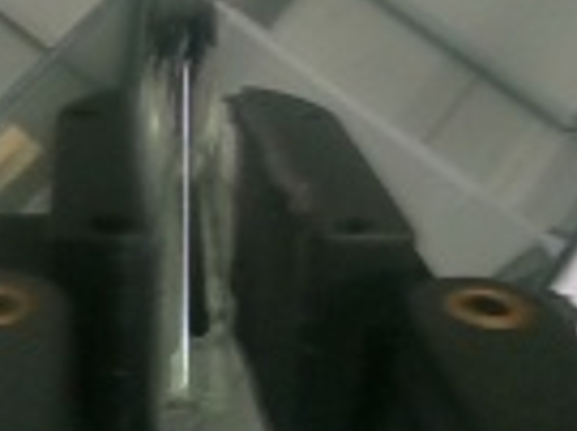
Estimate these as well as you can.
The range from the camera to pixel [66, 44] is 10.8 centimetres.
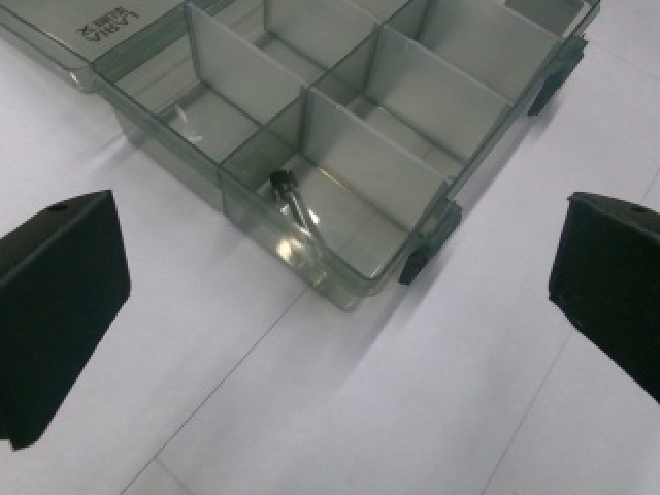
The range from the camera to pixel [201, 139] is 19.9 centimetres.
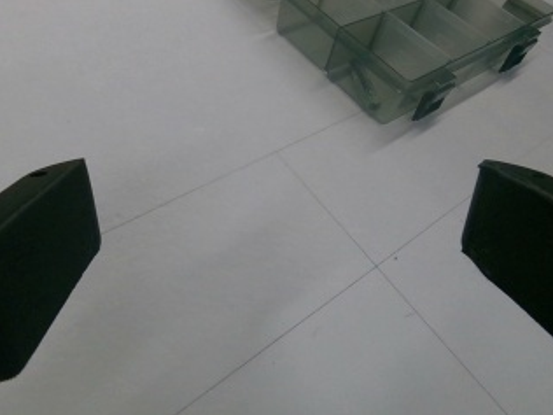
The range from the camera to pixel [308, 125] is 26.2 centimetres.
